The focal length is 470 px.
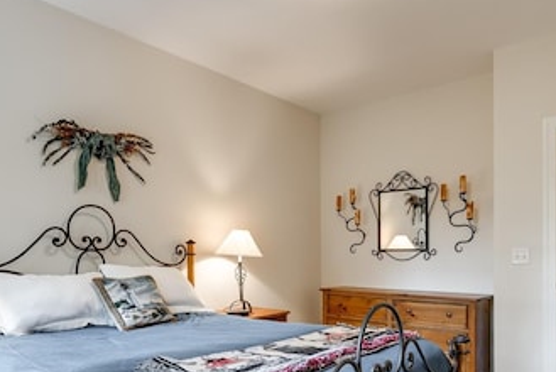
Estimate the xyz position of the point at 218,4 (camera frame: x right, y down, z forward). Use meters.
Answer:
(-0.37, -1.10, 3.10)

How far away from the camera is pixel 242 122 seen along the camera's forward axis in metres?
4.40

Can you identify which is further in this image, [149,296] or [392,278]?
[392,278]

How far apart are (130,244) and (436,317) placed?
248 centimetres

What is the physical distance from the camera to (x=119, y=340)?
2111mm

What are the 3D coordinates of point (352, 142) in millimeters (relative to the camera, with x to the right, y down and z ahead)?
(787, -422, 5085)

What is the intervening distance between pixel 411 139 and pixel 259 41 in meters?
1.86

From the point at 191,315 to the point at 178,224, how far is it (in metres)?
1.03

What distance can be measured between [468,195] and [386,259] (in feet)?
3.24

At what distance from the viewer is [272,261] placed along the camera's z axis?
455 cm

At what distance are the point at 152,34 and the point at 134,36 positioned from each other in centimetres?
15

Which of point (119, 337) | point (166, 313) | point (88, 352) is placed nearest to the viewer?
point (88, 352)

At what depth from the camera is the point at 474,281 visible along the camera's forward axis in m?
4.05

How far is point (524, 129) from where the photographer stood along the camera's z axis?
3.54 metres

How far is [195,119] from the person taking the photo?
13.0ft

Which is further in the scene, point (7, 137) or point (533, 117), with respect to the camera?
point (533, 117)

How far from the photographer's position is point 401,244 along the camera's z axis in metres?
4.47

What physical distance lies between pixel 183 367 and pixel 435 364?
1.21 m

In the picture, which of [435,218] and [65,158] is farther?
[435,218]

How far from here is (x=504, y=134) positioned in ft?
11.9

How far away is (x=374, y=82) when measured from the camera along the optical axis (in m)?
4.42

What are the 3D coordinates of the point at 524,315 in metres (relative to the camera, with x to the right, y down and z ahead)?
(1.82, 0.97, 3.35)

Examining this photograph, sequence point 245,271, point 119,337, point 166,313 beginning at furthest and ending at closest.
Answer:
1. point 245,271
2. point 166,313
3. point 119,337
